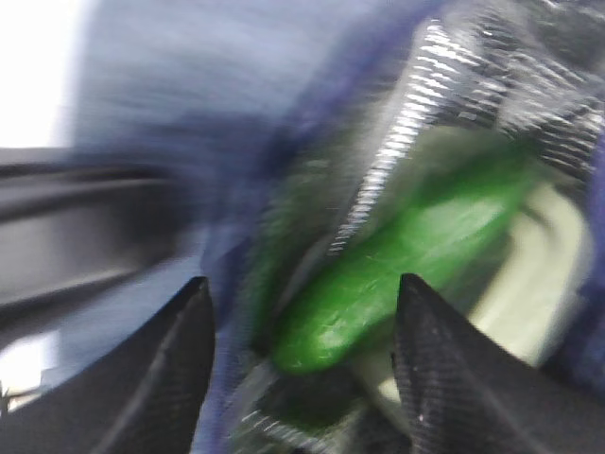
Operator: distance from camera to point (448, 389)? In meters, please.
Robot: 0.081 m
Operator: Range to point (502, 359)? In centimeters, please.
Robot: 8.1 cm
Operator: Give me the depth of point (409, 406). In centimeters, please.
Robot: 10.4 cm
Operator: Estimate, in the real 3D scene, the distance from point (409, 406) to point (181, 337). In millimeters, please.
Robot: 53 mm
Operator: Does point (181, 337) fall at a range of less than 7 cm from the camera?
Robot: No
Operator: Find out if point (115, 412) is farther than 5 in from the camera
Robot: No
